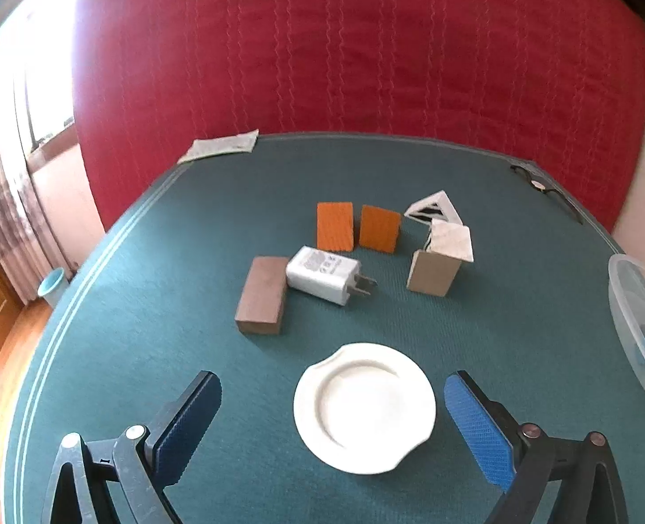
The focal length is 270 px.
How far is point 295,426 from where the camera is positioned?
0.120m

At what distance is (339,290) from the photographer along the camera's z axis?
0.546 ft

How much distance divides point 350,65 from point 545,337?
0.531m

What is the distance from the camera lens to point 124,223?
288 mm

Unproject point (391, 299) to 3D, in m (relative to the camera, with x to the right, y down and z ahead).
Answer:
(0.047, 0.025, 0.183)

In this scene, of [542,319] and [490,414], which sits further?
[542,319]

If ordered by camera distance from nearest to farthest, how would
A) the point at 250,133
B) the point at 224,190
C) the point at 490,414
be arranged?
the point at 490,414 < the point at 224,190 < the point at 250,133

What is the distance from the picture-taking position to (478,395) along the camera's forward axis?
0.076 m

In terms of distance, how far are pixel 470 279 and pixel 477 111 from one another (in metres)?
0.470

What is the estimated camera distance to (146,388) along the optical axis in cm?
13.3

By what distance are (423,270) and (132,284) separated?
24.0 cm

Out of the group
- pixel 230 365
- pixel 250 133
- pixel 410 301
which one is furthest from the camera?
pixel 250 133

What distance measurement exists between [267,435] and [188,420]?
0.060 meters

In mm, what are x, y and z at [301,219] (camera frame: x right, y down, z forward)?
(-21, -41, 262)

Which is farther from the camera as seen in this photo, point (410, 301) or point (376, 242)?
point (376, 242)

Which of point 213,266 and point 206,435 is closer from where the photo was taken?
point 206,435

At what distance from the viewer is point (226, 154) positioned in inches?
17.11

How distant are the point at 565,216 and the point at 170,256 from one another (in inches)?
20.52

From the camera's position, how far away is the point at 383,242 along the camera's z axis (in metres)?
0.215

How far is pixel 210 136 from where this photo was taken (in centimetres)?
52.0

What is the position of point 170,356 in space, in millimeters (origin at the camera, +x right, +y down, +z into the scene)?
(-100, 58, 151)

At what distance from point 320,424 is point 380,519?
0.057 metres

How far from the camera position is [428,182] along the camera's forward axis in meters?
0.331
